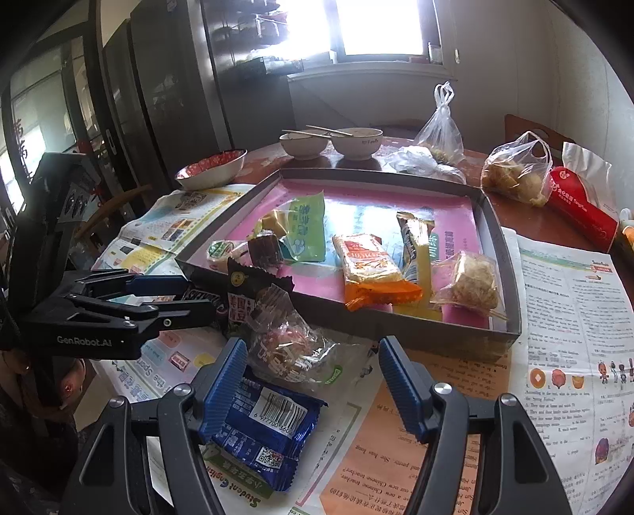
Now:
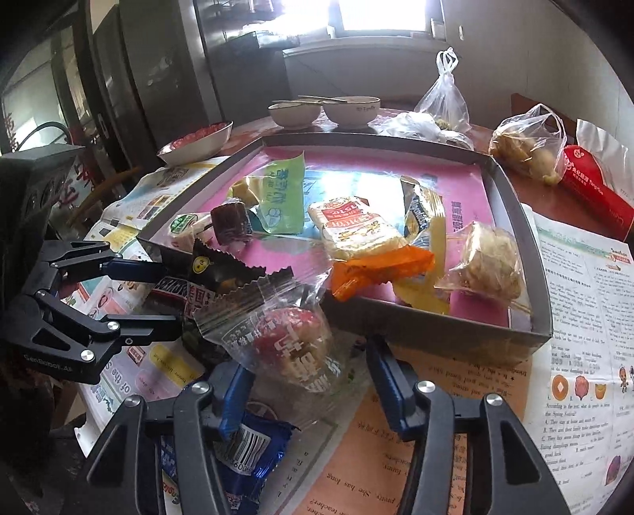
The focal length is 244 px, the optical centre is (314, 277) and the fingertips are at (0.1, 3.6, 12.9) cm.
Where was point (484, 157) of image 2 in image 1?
[474, 189]
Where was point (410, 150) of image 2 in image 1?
[410, 185]
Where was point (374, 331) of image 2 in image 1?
[385, 336]
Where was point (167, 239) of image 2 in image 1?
[205, 262]
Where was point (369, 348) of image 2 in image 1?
[382, 350]
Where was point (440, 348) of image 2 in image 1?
[436, 348]
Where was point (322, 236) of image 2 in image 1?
[342, 263]
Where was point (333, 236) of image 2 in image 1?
[350, 264]
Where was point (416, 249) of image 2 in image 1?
[409, 283]
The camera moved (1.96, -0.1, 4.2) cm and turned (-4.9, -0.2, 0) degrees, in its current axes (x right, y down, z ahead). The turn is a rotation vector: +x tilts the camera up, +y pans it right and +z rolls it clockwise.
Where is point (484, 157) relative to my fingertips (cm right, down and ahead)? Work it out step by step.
Match in image 1: (474, 189)
Lens distortion: too large to triangulate
Depth ≈ 19.7 cm
Right of the camera ≈ 19.0 cm
Down from the camera ≈ -13.4 cm
From the fingertips = (right, down, depth) − fingertips = (19.0, -13.4, 19.7) − (0.1, 3.6, 12.9) = (18.9, -17.0, 6.8) cm
If I closed now, would that point be between the fingertips? no
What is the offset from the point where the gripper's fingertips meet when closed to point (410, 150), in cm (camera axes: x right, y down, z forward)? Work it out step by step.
Match in image 1: (410, 185)
Lens distortion: too large to triangulate
Depth ≈ 24.0 cm
Right of the camera ≈ 11.2 cm
Down from the camera ≈ -14.7 cm
From the fingertips = (right, down, depth) − fingertips = (11.2, -14.7, 24.0) − (0.1, 3.6, 12.9) = (11.1, -18.3, 11.1) cm
If I closed now, would that point be between the fingertips? no
